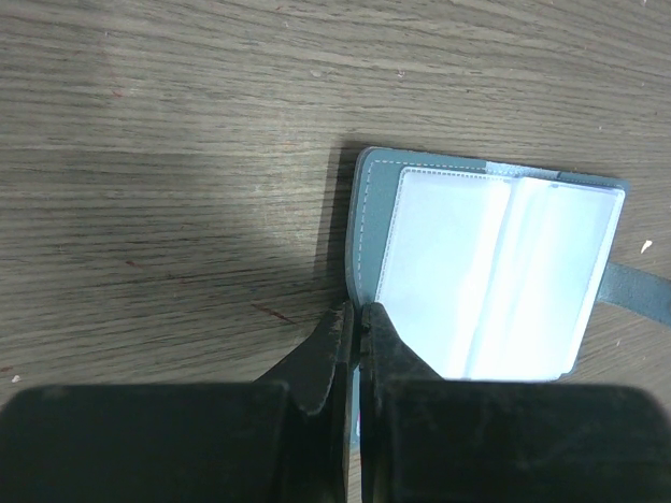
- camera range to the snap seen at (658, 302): 20.0 centimetres
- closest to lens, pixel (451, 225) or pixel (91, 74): pixel (91, 74)
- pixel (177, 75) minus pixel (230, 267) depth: -2.1 centimetres
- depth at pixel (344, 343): 10.5 centimetres
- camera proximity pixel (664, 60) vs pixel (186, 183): pixel (186, 183)
